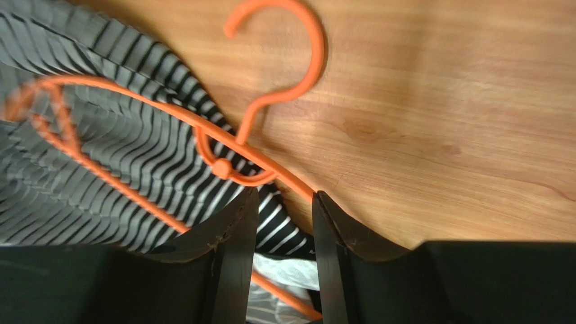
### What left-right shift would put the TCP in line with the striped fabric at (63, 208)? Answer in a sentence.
To line the gripper up with the striped fabric at (63, 208), it needs to move 20.8 cm left.

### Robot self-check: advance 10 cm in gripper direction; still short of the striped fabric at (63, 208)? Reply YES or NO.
NO

